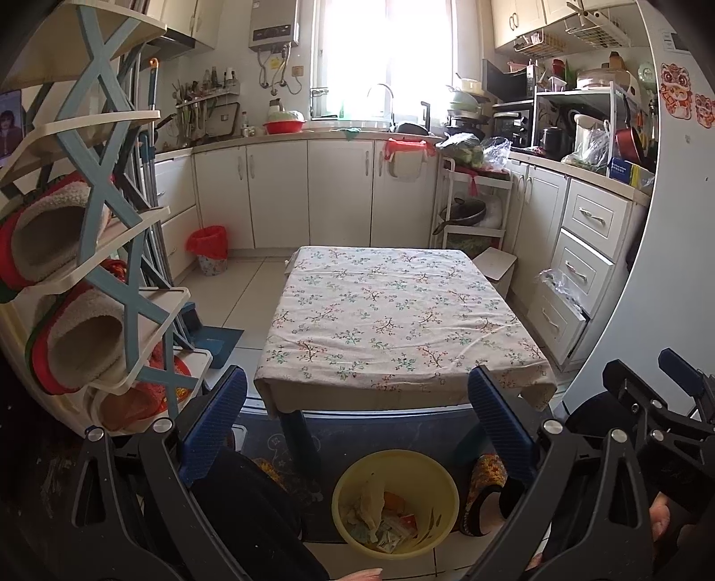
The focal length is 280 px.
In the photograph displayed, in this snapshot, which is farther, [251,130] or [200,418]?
[251,130]

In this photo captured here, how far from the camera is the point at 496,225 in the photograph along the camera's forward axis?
4.416 ft

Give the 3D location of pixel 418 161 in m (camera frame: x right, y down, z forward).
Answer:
(0.328, -0.671, 1.290)

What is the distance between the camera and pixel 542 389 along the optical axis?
390 mm

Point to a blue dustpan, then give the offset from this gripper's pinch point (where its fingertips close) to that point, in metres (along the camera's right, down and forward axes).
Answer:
[218, 342], offset (-0.527, 0.165, 0.826)

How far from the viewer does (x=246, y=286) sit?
4.655 feet

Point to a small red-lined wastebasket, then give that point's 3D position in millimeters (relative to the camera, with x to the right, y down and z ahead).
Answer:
(207,248), at (-855, -242, 1417)

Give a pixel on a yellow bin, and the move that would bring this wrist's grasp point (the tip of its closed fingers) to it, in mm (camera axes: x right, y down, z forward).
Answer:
(396, 465), offset (81, 311, 332)

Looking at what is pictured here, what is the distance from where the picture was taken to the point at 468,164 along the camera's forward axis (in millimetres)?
1175

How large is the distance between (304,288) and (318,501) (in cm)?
54.2

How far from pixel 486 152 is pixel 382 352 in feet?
4.222

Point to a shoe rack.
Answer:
(102, 250)

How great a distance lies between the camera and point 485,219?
1340 mm

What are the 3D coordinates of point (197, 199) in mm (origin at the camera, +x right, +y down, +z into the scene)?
(-1007, -579, 1476)

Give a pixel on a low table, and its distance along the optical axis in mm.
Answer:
(393, 322), 513 mm

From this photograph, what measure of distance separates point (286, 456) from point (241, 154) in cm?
151.5

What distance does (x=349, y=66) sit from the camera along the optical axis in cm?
155.3

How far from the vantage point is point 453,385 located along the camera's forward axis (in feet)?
1.269

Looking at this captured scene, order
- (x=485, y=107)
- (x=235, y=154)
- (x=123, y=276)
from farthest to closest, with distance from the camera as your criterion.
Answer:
(x=485, y=107) > (x=235, y=154) > (x=123, y=276)

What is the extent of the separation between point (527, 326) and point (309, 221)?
4.378 feet

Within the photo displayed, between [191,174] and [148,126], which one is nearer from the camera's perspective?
[148,126]

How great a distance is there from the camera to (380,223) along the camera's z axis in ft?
5.248
